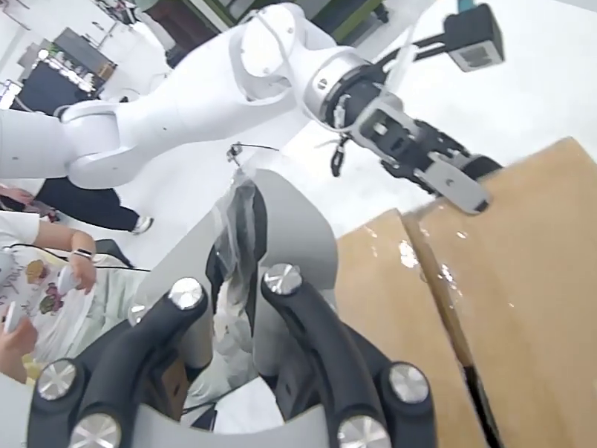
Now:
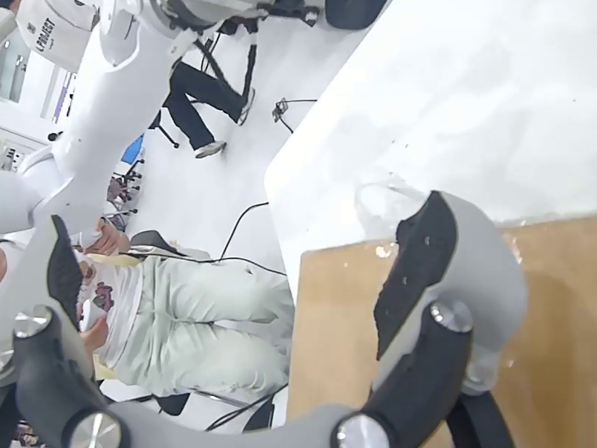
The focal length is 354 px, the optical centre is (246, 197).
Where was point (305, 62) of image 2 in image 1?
hidden
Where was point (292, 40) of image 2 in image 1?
hidden
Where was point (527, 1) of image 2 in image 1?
[456, 87]
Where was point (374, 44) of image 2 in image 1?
hidden
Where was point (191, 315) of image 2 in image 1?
hidden
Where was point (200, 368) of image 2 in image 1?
hidden
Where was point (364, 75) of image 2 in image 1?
hidden
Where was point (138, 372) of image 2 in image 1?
hidden
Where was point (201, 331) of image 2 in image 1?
hidden
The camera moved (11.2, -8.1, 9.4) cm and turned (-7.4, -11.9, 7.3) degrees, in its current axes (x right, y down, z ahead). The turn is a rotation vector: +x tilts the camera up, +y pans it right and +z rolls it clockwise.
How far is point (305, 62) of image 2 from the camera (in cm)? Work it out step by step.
In image 1: hidden, so can't triangulate
Depth ≈ 192.0 cm
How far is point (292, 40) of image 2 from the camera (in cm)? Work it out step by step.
In image 1: hidden, so can't triangulate
Depth ≈ 211.6 cm
